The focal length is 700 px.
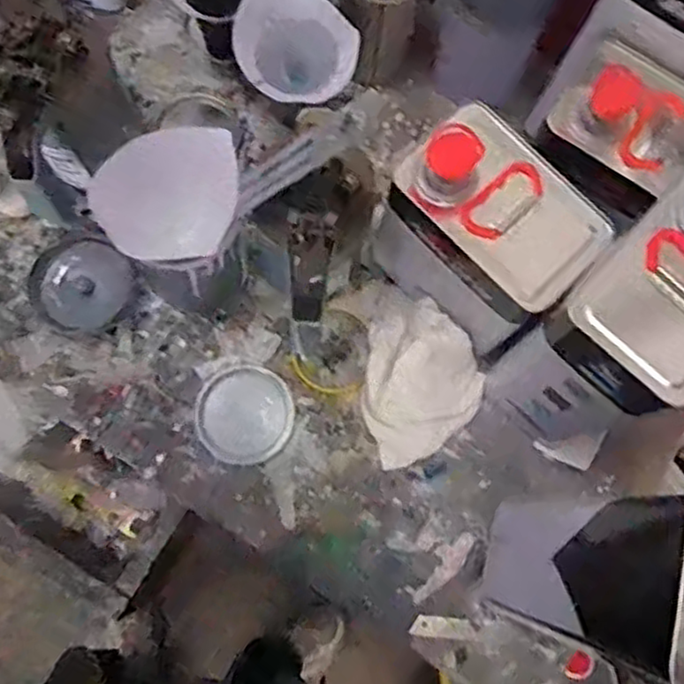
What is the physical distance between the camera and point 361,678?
1326 millimetres

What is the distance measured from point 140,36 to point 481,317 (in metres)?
0.50

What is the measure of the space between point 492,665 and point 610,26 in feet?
1.87

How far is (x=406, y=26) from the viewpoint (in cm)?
71.0

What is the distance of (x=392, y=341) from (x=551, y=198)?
202 mm

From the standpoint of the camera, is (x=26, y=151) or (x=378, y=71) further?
(x=378, y=71)

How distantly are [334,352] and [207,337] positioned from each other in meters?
0.13

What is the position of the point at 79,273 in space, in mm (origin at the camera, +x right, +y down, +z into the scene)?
(-254, -66, 676)

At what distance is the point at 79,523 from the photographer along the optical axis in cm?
84.2

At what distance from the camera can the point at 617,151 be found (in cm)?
57.3

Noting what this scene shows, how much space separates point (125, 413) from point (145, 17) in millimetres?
453

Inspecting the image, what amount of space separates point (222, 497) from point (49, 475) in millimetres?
298

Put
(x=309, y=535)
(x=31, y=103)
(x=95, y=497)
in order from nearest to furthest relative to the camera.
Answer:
(x=31, y=103) < (x=309, y=535) < (x=95, y=497)

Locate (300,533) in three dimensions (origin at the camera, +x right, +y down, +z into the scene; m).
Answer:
(-0.040, 0.184, 0.673)

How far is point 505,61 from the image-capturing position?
70.8 cm

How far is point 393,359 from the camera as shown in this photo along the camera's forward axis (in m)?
0.67

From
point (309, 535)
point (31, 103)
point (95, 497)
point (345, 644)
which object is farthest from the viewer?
point (345, 644)

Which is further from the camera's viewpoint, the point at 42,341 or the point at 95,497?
the point at 95,497

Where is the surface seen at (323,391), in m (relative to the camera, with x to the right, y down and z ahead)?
(-0.019, 0.050, 0.703)

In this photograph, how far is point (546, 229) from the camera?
55.9cm

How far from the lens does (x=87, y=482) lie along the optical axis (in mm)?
857

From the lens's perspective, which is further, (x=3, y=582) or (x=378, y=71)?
(x=3, y=582)

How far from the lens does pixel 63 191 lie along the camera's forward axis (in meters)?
0.71
